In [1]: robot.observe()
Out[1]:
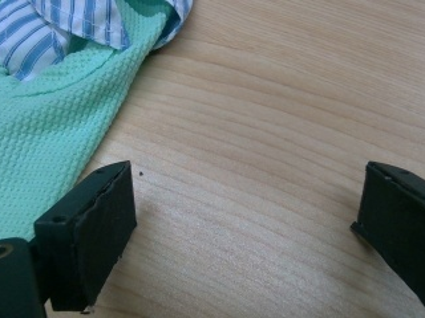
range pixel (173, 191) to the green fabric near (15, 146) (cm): 6.6
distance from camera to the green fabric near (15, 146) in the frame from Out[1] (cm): 11.5
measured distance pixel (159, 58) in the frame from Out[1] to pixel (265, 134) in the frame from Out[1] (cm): 6.5
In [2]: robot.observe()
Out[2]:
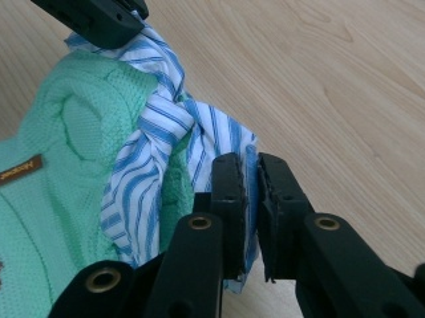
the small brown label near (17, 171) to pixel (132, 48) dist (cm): 12.0
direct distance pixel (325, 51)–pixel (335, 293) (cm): 20.3
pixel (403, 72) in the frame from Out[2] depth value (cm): 20.4
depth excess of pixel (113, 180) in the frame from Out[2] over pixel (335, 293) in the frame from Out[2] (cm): 4.8
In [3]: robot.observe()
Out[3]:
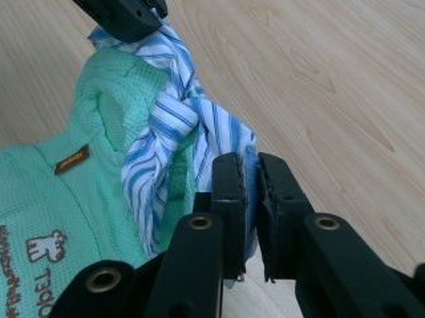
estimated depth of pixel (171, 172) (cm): 10.8
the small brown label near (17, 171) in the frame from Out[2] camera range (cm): 18.2
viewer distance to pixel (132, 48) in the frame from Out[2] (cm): 11.9
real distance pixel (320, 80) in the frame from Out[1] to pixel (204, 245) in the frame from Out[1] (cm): 9.0
